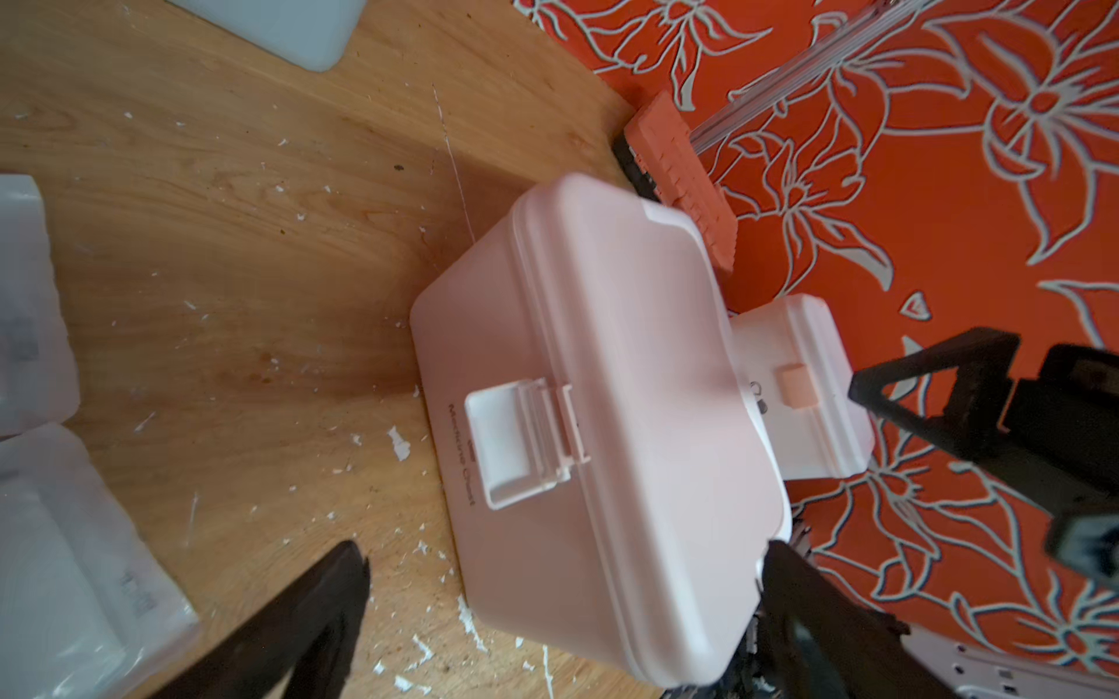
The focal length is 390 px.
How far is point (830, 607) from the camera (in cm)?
7.3
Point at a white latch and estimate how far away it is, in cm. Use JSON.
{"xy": [522, 416], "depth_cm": 15.8}
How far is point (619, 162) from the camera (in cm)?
51.9
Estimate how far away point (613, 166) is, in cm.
50.1
